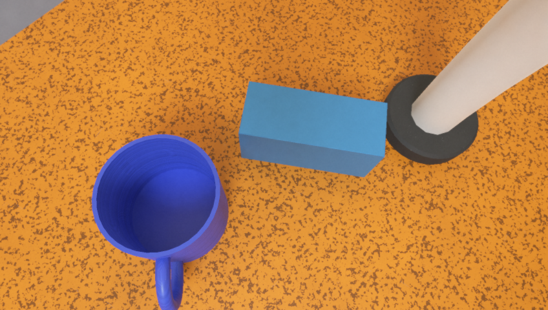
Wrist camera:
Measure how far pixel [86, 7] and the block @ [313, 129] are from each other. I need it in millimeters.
292mm
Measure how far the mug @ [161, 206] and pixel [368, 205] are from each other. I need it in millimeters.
186mm
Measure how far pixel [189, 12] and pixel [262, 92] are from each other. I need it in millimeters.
165mm
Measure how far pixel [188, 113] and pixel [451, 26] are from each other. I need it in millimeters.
305mm
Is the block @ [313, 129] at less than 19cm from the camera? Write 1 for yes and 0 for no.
0
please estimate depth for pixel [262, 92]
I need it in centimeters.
29.8cm
